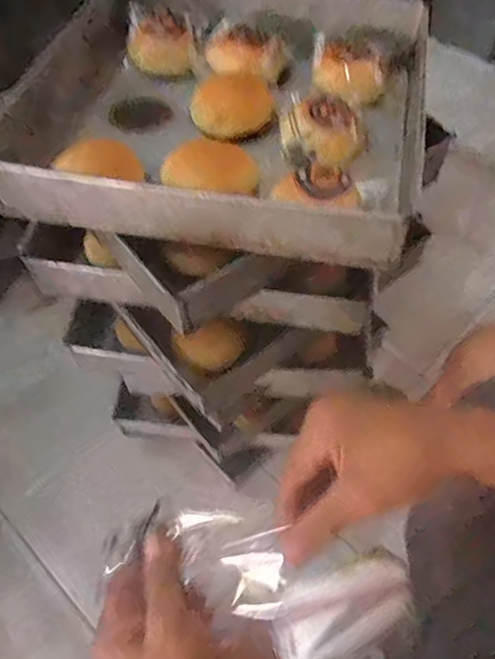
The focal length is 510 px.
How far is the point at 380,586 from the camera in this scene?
1.722 ft

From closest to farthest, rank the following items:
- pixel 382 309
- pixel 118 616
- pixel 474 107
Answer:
pixel 118 616 < pixel 382 309 < pixel 474 107

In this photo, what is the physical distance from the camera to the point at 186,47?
0.641m

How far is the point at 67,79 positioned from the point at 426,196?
3.238 ft

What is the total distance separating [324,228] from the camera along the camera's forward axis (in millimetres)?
452

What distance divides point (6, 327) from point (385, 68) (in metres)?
0.982

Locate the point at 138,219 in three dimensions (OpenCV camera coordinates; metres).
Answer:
(-0.101, -0.103, 0.491)

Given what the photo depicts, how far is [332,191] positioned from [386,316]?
86.1cm

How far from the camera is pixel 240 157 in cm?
50.7

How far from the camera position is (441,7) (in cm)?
180.7

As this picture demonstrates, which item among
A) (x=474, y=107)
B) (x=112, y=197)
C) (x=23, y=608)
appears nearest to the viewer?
(x=112, y=197)

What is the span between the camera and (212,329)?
0.637m

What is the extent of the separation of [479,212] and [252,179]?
3.393 ft

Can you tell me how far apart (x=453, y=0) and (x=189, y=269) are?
72.43 inches

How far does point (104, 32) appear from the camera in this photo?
0.665 meters

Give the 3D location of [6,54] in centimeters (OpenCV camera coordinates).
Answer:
(-52.1, -59.7, 117.0)

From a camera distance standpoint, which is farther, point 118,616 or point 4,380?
point 4,380

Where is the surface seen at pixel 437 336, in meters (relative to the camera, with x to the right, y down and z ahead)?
(0.496, 0.020, 1.298)

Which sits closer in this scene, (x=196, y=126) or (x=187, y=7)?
(x=196, y=126)

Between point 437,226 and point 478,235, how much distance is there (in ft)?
0.355

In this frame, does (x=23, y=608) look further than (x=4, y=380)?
No

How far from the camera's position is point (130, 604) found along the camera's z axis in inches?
14.01

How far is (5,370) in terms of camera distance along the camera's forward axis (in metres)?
1.162
